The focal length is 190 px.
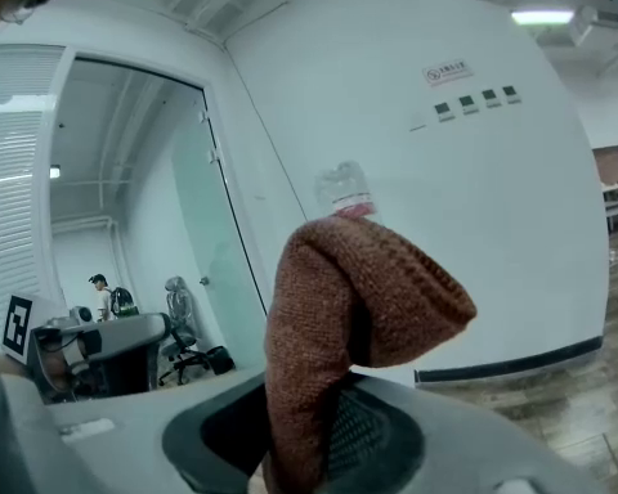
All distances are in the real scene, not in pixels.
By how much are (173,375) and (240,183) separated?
2.401 m

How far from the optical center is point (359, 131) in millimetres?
978

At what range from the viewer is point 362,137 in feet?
3.207

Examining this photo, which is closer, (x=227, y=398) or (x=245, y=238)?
(x=227, y=398)

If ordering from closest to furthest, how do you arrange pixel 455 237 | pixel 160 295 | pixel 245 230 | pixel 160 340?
pixel 160 340, pixel 455 237, pixel 245 230, pixel 160 295

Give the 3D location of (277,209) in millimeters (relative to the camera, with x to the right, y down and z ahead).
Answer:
(-210, -257, 1291)

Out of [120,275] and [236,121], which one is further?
[120,275]

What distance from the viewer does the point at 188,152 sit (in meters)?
1.433

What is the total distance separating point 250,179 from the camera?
4.029 feet

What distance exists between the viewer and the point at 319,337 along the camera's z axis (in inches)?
2.74

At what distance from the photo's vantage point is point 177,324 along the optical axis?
6.599 feet

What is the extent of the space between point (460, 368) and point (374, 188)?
45.42 inches

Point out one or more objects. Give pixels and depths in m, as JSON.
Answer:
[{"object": "cloth", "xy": [336, 327], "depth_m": 0.071}]

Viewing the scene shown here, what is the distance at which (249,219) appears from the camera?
1151 mm

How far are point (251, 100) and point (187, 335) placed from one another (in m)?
2.544

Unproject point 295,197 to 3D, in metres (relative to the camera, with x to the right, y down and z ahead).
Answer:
(-0.083, -0.314, 1.216)

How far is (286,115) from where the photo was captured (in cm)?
116.0

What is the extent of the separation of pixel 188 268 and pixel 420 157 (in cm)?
227.6
